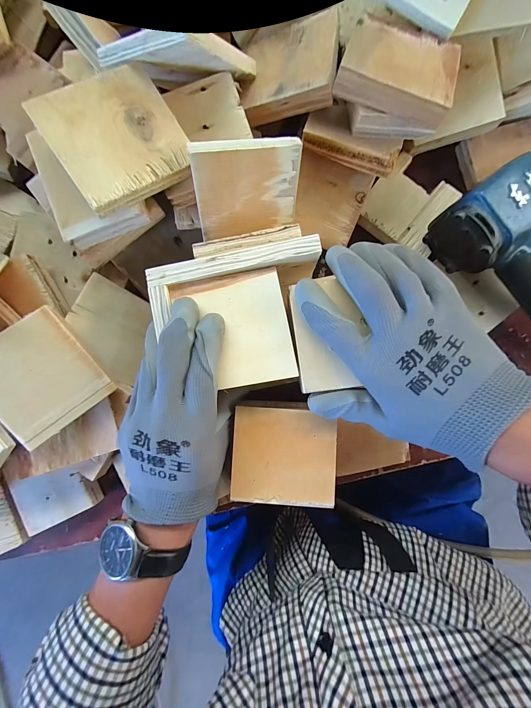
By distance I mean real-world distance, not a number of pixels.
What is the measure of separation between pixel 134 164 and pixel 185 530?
28.6 cm

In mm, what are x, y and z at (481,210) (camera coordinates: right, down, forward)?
(175, -117, 230)

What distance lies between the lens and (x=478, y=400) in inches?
6.91

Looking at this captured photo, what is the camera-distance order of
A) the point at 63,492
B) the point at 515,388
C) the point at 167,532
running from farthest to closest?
the point at 63,492
the point at 167,532
the point at 515,388

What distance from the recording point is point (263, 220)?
25.3cm

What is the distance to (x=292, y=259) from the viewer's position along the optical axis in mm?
228

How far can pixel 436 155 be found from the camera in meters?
0.31

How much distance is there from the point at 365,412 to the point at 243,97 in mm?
293

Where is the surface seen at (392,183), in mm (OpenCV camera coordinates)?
(132, -178, 296)

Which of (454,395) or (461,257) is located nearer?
(454,395)

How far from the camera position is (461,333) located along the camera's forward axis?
0.628ft

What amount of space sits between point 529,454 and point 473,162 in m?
0.30

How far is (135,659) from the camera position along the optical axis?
20.1cm

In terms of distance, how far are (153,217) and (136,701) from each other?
377 mm

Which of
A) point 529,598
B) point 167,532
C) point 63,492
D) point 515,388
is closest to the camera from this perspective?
point 515,388

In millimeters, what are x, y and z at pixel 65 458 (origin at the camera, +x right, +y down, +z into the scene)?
(-182, 95, 257)

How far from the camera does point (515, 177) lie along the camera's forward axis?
236 millimetres

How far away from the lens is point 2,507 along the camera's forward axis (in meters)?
0.30

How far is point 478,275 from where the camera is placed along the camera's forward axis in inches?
11.42

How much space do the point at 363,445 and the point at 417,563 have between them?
162mm

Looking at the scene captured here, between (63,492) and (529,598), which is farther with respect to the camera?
(529,598)

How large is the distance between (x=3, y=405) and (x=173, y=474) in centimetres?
15.6

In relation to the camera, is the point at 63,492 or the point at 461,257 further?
the point at 63,492
